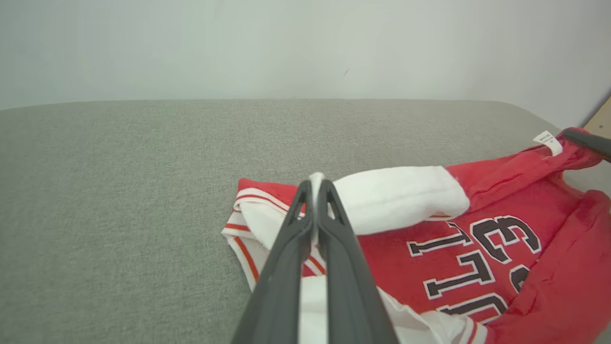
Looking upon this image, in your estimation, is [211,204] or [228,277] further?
[211,204]

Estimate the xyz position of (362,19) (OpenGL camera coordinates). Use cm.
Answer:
(11.4, 30.8, -48.2)

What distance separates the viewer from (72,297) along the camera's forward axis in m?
0.146

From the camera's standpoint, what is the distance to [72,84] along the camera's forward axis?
40.1cm

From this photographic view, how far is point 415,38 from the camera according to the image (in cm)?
54.3

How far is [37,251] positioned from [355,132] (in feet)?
1.079

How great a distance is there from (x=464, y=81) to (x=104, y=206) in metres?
0.810

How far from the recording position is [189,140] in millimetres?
270

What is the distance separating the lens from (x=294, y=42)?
470mm

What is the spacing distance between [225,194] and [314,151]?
0.114 m

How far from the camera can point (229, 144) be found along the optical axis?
0.272 meters

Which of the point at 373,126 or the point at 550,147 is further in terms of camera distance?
the point at 373,126

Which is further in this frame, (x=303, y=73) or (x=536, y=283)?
(x=303, y=73)

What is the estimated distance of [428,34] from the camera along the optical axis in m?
0.546

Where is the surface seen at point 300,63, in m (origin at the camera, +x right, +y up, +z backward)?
(-0.010, 0.223, -0.499)

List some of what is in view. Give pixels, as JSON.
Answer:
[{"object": "white cloth", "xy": [392, 198]}]

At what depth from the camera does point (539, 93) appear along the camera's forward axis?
784 millimetres

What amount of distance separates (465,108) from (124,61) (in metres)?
0.674
